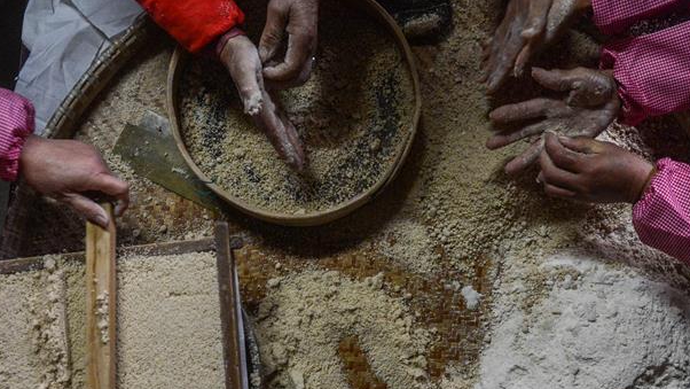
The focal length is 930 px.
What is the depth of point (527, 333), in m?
1.25
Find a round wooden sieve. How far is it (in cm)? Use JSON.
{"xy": [355, 200], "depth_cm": 124.5}
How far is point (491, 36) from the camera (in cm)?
134.0
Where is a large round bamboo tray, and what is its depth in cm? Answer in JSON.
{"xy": [338, 249], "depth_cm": 132.7}
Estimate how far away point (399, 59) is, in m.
1.30
